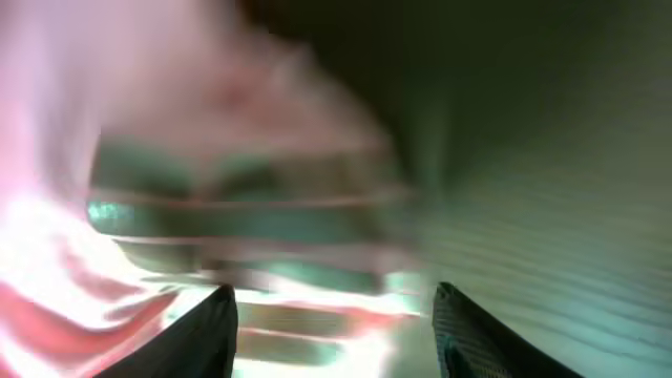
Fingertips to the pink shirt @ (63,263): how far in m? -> 0.107 m
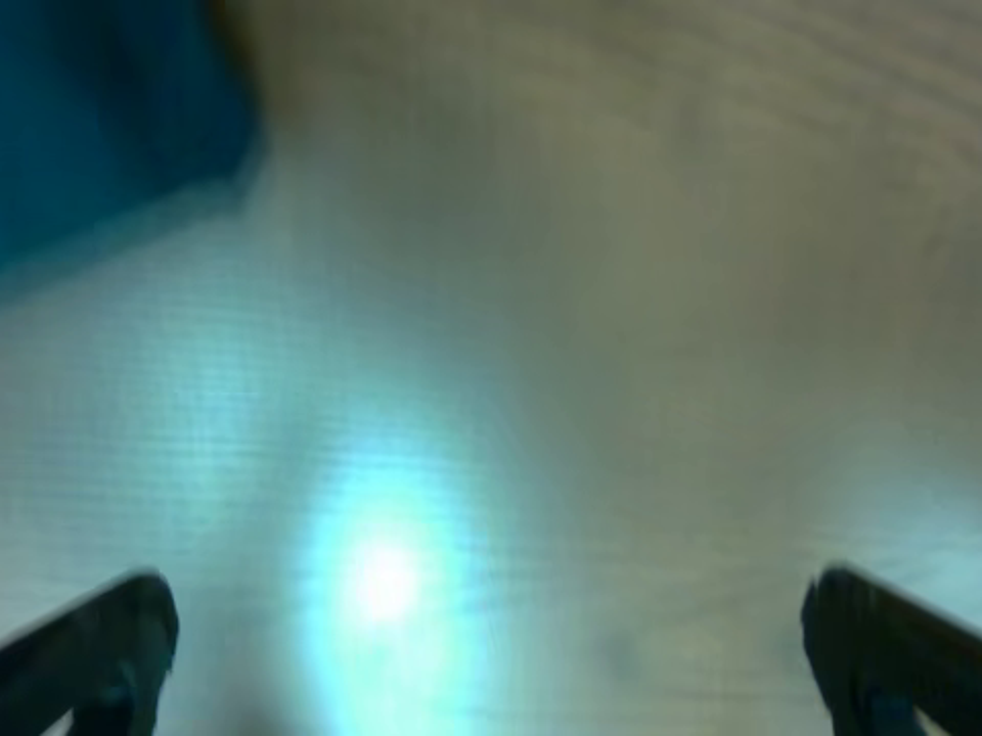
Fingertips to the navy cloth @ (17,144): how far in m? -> 0.178 m
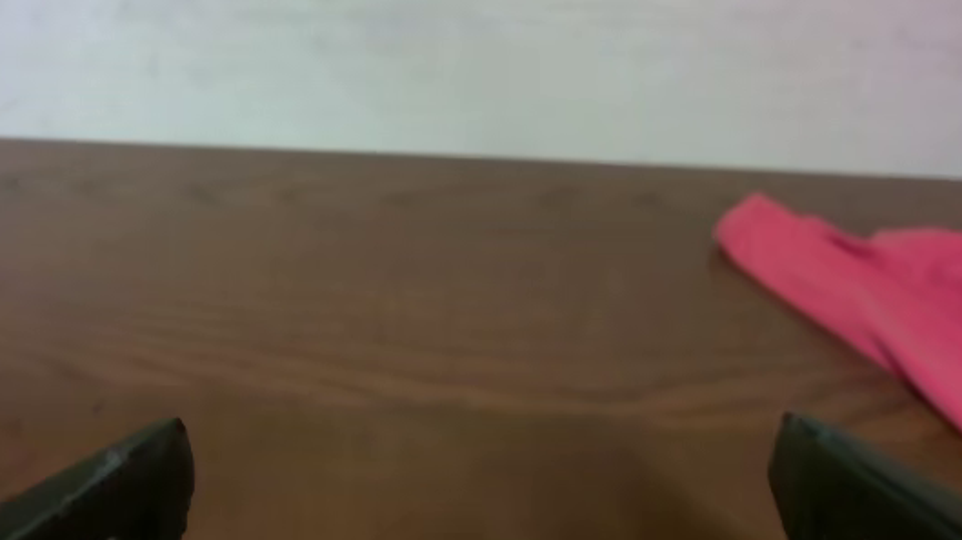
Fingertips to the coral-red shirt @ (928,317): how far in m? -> 0.388 m
